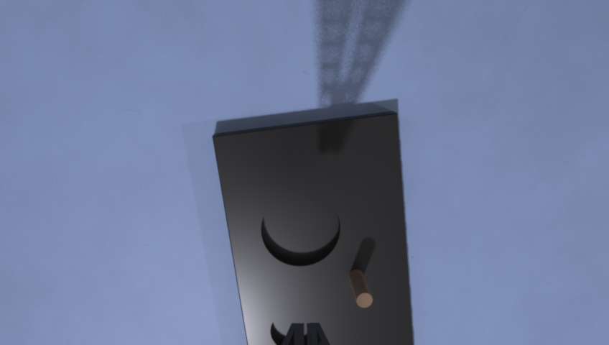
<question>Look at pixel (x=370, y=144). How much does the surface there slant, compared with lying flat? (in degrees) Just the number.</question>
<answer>0</answer>
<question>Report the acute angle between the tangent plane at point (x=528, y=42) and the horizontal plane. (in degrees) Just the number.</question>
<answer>0</answer>
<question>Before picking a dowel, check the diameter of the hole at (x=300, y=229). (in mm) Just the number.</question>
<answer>38</answer>
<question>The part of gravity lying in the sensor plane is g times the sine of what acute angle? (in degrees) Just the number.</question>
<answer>14</answer>
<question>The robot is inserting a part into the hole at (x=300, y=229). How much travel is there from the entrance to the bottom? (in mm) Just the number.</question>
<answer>6</answer>
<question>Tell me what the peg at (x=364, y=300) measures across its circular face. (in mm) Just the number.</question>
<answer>7</answer>
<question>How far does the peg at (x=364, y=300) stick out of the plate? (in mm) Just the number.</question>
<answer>24</answer>
